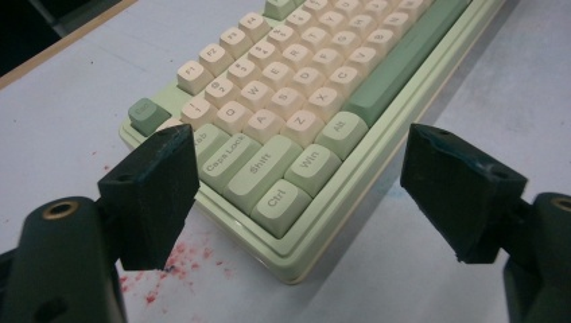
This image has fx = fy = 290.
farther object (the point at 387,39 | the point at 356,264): The point at 387,39.
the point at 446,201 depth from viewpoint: 3 inches.
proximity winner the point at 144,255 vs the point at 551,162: The point at 144,255.
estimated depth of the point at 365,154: 5 inches.
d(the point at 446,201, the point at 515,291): 1 inch.
